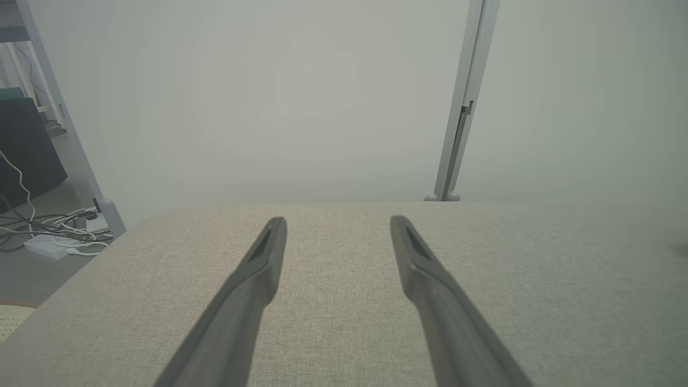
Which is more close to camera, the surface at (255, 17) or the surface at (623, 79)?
surface at (255, 17)
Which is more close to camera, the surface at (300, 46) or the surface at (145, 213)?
surface at (300, 46)
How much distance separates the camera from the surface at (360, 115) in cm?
66.7
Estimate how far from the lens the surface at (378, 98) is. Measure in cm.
65.2
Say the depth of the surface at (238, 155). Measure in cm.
69.4
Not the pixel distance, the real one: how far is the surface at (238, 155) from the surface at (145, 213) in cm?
35.3
